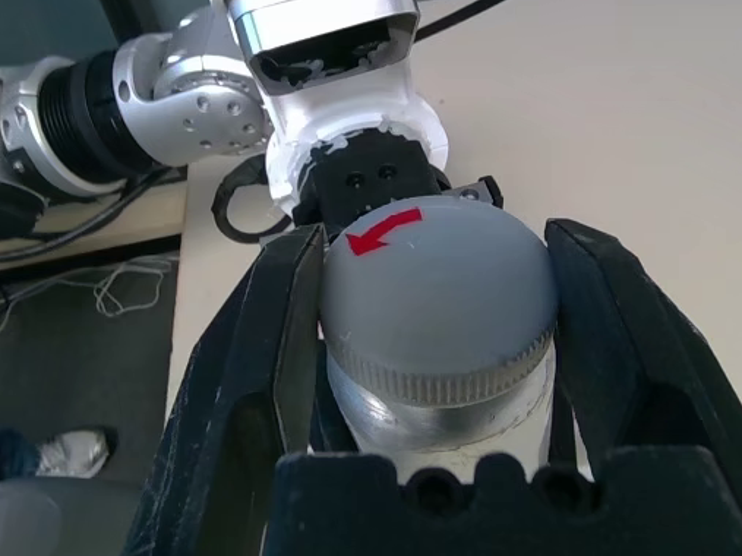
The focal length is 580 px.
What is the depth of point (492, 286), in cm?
11.3
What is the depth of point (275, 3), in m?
0.157
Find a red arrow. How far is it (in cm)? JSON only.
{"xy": [366, 242], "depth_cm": 12.3}
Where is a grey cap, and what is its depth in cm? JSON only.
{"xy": [438, 310], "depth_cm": 11.0}
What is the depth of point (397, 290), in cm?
11.3
